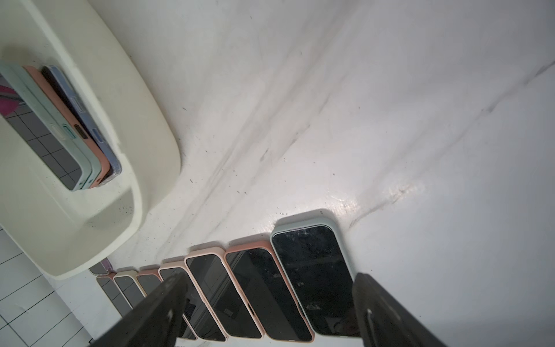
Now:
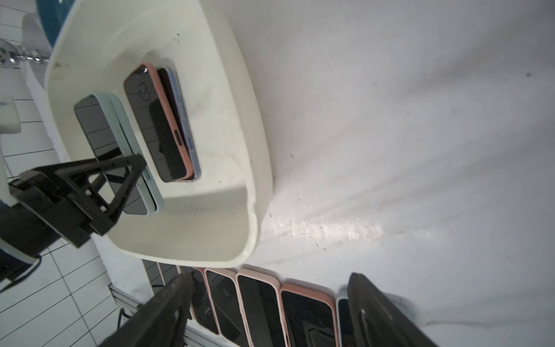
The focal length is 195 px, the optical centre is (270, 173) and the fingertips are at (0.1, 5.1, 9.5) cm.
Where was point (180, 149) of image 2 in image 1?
[87, 142]
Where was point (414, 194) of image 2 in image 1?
[288, 96]
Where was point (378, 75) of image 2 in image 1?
out of view
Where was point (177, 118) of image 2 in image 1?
[74, 112]
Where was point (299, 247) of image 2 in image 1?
[226, 202]
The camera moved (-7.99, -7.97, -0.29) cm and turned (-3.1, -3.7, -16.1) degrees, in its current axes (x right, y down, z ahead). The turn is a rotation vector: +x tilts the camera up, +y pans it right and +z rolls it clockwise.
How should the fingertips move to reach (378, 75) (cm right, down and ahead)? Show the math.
Same point in image 1: out of view, so can't triangulate
Estimated depth ≈ 15.8 cm
Right of the camera ≈ 8.8 cm
Down from the camera ≈ -7.4 cm
Offset = (right, down, depth) - fingertips = (8.8, -7.4, 15.8) - (0.1, 5.1, 9.5) = (8.7, -12.5, 6.3) cm
Would the fingertips close on that exact spot? no
